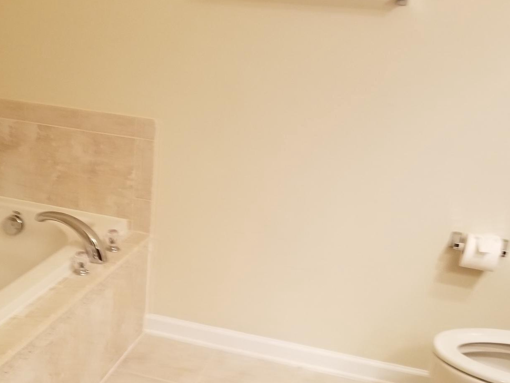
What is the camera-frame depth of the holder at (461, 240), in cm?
214.9
